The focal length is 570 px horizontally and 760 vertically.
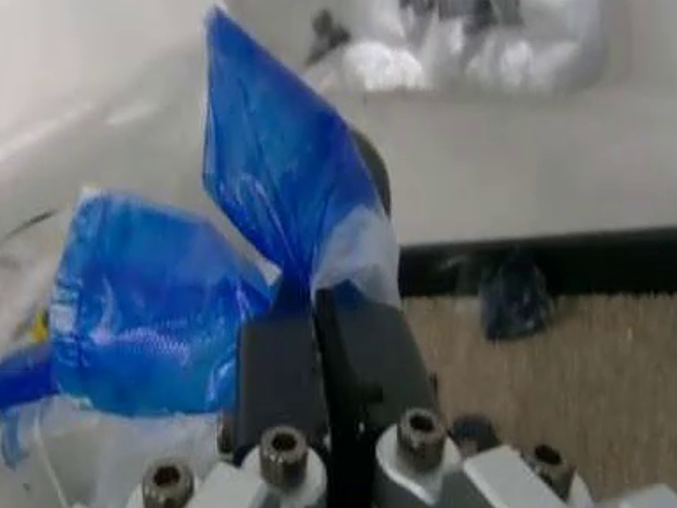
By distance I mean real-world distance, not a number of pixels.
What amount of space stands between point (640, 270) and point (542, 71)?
0.202 meters

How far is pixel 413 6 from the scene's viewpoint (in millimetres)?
472

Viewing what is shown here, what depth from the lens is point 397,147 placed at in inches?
22.80

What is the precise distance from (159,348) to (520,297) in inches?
19.27

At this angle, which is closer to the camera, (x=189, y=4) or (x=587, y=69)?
(x=587, y=69)

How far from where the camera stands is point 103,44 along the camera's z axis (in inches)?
26.30

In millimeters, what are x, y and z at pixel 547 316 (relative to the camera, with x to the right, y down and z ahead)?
(190, 44, 564)

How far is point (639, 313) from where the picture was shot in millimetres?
537

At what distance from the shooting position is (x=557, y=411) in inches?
19.88

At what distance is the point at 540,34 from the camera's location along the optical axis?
1.323 ft

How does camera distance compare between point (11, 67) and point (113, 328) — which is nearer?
point (113, 328)

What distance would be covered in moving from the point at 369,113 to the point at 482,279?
16.6cm

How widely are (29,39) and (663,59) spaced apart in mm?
700

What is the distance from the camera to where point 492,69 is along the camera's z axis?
1.452 feet

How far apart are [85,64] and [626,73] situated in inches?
23.10

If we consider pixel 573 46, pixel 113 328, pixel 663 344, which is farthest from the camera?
pixel 663 344

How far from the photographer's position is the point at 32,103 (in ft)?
2.548

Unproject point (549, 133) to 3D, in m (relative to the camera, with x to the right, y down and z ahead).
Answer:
(0.173, -0.075, 0.515)

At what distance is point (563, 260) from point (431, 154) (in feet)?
0.459

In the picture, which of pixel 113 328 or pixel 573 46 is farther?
pixel 573 46

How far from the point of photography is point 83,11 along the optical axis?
65.4cm

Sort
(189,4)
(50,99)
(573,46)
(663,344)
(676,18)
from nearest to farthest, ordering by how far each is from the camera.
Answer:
(573,46), (676,18), (663,344), (189,4), (50,99)

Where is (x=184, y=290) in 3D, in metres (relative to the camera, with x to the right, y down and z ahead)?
(-0.036, 0.006, 0.131)
